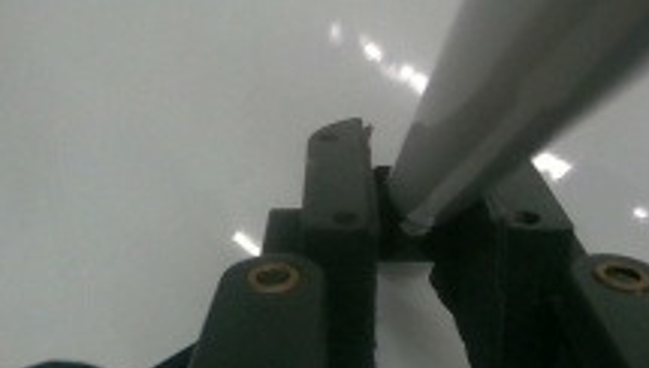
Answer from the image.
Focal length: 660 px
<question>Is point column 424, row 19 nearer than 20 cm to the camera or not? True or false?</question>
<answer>True.</answer>
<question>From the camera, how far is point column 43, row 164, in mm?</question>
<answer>Around 163 mm.</answer>
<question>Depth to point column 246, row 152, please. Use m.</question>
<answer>Around 0.141 m.</answer>
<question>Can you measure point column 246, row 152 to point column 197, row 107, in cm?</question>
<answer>Around 1.7 cm.</answer>
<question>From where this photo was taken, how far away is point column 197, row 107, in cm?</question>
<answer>Around 14.8 cm.</answer>
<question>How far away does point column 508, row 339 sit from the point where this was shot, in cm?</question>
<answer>Around 7.8 cm.</answer>
